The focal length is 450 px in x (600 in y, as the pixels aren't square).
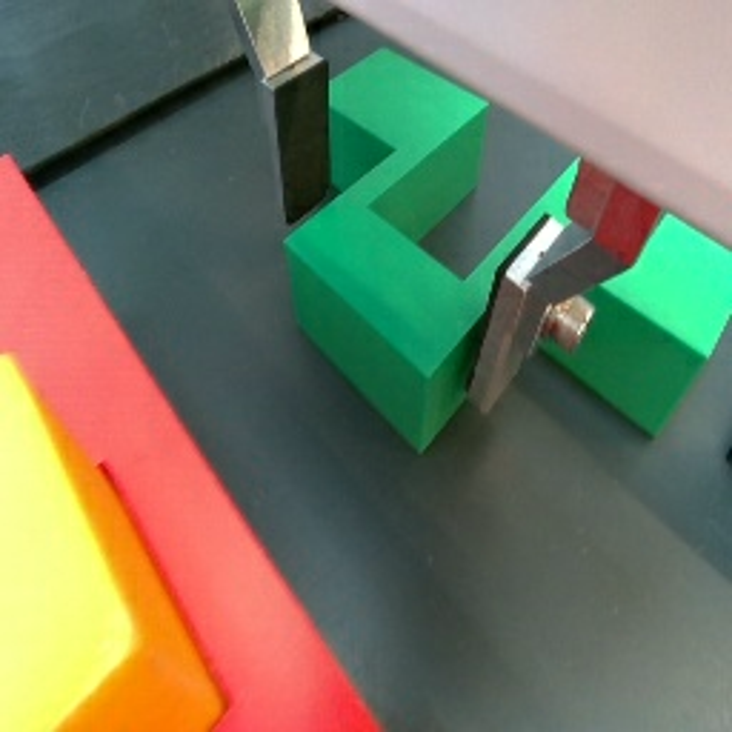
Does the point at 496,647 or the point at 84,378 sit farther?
the point at 496,647

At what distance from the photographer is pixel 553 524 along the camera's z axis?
0.127m

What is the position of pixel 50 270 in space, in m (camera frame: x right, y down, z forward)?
(-0.072, -0.017, 0.104)

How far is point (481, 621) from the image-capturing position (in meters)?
0.115

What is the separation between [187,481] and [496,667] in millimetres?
83

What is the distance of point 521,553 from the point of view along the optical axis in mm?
123

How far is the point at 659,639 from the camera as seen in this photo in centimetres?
11.2

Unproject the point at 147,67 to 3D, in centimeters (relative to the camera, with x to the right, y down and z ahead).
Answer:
(-11.1, -12.0, 23.5)

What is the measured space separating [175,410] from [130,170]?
122mm

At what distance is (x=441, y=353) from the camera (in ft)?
0.394

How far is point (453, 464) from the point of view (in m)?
0.137

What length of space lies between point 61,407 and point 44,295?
1.06 inches

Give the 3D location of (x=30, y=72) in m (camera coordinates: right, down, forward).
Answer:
(-0.155, -0.105, 0.210)

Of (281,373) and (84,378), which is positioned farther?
(281,373)

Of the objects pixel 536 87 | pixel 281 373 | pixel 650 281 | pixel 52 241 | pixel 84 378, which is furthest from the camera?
pixel 281 373

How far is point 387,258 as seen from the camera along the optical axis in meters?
0.139

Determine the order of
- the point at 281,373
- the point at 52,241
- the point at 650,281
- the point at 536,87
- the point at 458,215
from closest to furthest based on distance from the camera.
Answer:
1. the point at 536,87
2. the point at 52,241
3. the point at 650,281
4. the point at 281,373
5. the point at 458,215

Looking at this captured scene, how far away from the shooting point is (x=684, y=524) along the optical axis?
126mm

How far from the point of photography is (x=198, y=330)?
168mm

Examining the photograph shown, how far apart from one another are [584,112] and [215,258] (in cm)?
15.6

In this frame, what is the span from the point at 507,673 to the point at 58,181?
0.816ft

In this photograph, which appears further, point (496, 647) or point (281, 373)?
point (281, 373)

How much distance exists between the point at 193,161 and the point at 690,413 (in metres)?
0.224
